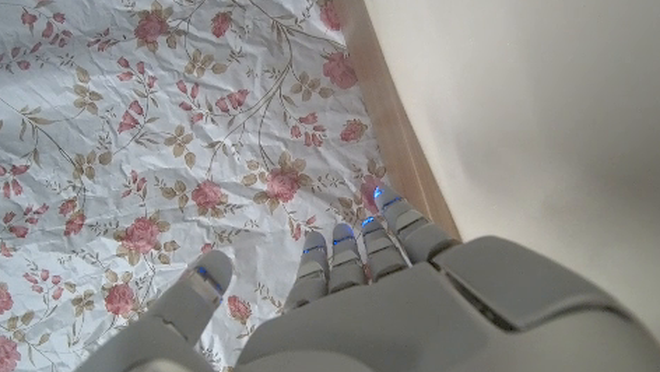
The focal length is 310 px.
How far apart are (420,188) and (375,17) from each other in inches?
7.09

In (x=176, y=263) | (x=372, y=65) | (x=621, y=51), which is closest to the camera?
(x=621, y=51)

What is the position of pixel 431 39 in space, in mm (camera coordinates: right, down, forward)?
(68, -90, 217)

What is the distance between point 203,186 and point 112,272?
0.194 meters

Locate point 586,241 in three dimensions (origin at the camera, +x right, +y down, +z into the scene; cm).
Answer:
(10.9, 2.2, 13.1)

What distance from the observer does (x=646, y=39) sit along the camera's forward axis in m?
0.091

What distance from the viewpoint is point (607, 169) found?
113 millimetres

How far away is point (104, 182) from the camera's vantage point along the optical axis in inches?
20.83

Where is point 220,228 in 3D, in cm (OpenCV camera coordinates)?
(-18.0, 6.6, 51.3)

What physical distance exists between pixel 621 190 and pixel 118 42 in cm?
67.1

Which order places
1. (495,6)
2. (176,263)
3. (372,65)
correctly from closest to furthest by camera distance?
1. (495,6)
2. (372,65)
3. (176,263)

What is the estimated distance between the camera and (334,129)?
0.544m

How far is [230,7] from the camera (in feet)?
1.850

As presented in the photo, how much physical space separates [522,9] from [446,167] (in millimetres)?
130

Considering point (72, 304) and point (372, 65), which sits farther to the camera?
point (72, 304)

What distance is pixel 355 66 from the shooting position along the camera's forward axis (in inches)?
21.04

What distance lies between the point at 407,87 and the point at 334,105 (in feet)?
0.917

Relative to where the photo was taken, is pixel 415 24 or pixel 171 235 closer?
pixel 415 24

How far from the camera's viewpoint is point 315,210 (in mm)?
520

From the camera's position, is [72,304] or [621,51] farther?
[72,304]

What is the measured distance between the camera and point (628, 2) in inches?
3.67

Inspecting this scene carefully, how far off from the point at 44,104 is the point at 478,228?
0.691 m

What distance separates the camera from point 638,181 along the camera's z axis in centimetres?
10.3
